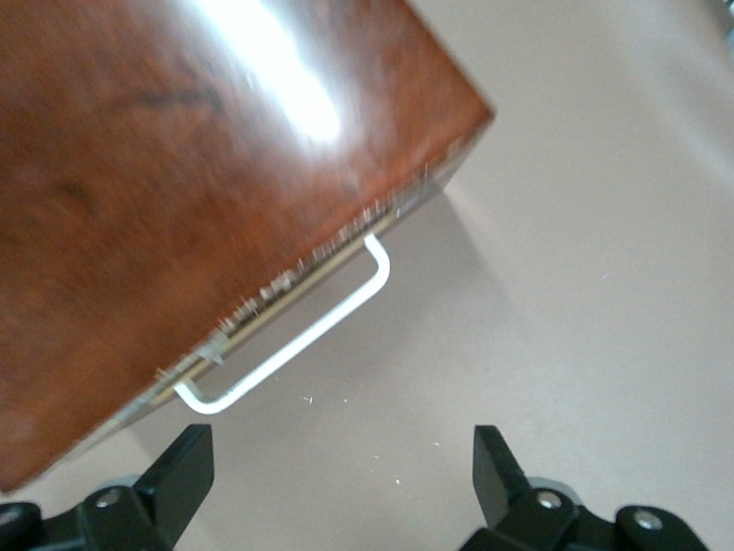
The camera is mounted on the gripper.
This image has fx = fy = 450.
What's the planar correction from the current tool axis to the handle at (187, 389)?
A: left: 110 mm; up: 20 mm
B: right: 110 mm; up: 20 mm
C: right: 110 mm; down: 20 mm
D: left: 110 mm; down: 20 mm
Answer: D: left: 110 mm; down: 20 mm
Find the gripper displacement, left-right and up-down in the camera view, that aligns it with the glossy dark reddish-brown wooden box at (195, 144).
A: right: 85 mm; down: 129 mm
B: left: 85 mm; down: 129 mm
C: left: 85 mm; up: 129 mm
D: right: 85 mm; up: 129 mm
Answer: C: left: 85 mm; up: 129 mm
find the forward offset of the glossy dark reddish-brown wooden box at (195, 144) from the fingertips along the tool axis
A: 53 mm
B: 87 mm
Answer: B: 87 mm
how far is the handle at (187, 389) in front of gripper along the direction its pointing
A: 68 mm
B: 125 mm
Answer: B: 125 mm
